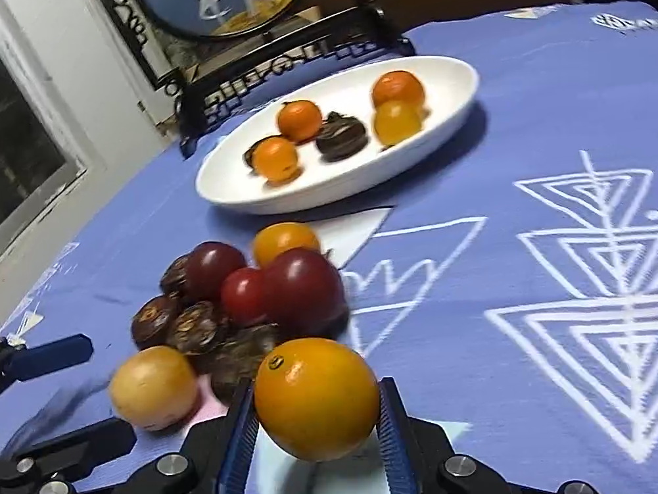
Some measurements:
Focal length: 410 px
If this photo were rotated 90 degrees counterclockwise, would the tan round fruit at x=155, y=389 be below or above the orange fruit at x=316, y=398?
Answer:
below
To line the tan round fruit at x=155, y=389 up horizontally with the orange fruit at x=316, y=398 in the image, which way should it not slide, right or left?
Answer:
left
Between saying the blue patterned cloth at x=612, y=234 is on the photo's right and saying it is on the photo's left, which is accurate, the first or the second?
Answer:
the first
